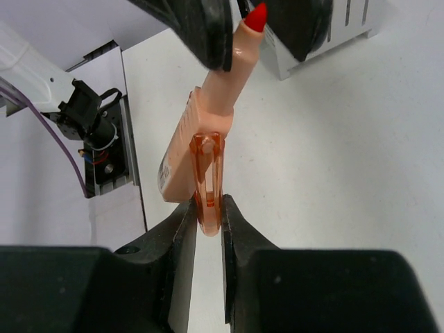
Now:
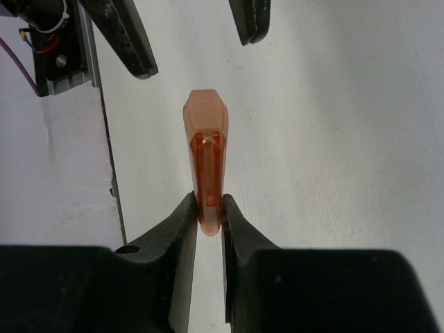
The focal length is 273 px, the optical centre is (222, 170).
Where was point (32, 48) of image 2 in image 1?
[85, 163]
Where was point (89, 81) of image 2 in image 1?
[131, 182]
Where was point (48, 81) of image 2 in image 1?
[95, 185]
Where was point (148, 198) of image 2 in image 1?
hidden
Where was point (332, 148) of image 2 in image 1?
[333, 210]
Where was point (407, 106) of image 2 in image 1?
[382, 172]
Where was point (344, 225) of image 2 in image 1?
hidden
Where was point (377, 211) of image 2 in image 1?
hidden
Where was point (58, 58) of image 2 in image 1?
[107, 167]
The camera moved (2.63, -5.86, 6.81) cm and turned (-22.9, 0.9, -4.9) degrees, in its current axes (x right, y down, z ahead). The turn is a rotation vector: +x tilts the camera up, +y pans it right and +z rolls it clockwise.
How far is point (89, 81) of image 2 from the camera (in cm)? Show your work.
Same point in image 1: (131, 182)
Lens distortion: small
Without the rotation = (131, 182) rotated by (22.9, -0.9, 4.9) degrees = (124, 59)
Parallax in x = 124 - 89 = 35 px
Pixels from centre = 124 - 222 = -98 px
Depth = (focal length * move right - pixels from centre * move ahead) / parallax = (273 * 2.63 - (-98) * 6.81) / 35 = (717.99 - (-667.38)) / 35 = 1385.37 / 35 = 39.6 cm
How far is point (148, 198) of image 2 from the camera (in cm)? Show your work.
Same point in image 1: hidden, so can't triangulate
Depth ≈ 36.2 cm
